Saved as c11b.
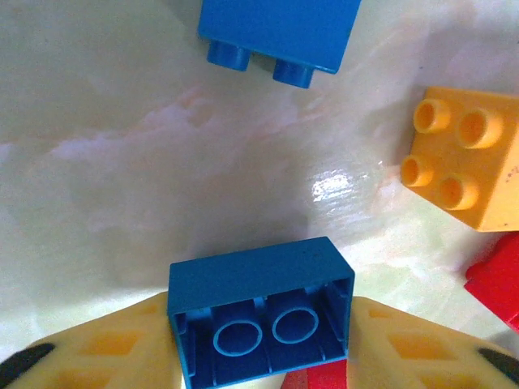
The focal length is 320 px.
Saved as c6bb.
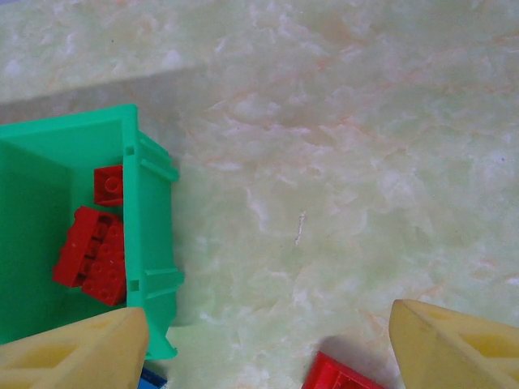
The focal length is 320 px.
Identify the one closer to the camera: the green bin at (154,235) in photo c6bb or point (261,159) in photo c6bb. Out of the green bin at (154,235) in photo c6bb and point (261,159) in photo c6bb, closest to the camera is the green bin at (154,235) in photo c6bb.
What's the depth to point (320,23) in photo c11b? Seen from the camera, point (320,23) in photo c11b lies at a depth of 2.6 in.
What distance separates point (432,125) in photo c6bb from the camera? The range from the camera to point (432,125) in photo c6bb is 10.3 in.
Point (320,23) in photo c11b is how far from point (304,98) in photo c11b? The distance separating point (304,98) in photo c11b and point (320,23) in photo c11b is roughly 0.9 in.
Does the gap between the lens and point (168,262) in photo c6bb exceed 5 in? Yes
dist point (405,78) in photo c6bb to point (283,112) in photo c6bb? A straight line from point (405,78) in photo c6bb to point (283,112) in photo c6bb would be 4.3 in long.
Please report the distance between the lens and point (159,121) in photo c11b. The image puts point (159,121) in photo c11b at a depth of 3.2 in.
